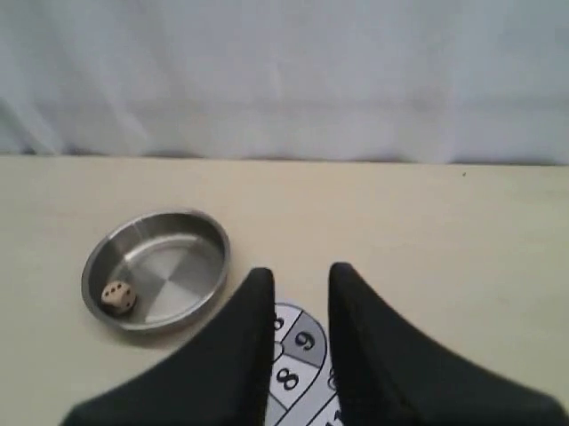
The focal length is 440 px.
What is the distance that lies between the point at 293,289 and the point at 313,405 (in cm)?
13.7

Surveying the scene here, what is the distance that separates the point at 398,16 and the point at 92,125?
1.657 feet

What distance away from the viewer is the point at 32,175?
0.75 meters

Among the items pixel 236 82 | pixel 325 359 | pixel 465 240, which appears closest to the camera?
pixel 325 359

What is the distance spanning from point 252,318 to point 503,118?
625mm

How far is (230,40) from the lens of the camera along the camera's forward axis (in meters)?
0.57

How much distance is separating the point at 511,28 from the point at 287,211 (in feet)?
1.19

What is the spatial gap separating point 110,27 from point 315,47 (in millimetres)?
271

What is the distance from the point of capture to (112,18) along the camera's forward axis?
0.57 metres

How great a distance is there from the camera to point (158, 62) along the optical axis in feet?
2.02

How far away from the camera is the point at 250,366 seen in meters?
0.07

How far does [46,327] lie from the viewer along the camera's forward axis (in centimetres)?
53.5

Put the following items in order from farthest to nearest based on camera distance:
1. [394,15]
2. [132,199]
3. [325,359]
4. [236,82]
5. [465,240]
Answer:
[132,199] > [236,82] > [465,240] > [394,15] > [325,359]

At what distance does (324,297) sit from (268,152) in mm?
283

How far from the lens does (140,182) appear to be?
0.72 meters

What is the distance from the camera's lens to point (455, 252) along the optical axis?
0.56 metres

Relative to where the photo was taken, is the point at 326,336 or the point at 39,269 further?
the point at 39,269

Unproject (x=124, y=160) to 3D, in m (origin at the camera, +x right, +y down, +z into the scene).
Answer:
(-0.275, -0.061, 0.763)

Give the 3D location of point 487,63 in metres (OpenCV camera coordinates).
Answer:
(0.255, -0.166, 0.553)

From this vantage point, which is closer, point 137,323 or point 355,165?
point 137,323

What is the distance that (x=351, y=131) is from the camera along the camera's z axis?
2.185 feet

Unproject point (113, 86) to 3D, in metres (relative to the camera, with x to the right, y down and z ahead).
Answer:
(-0.254, -0.163, 0.660)

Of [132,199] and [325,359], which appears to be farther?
[132,199]
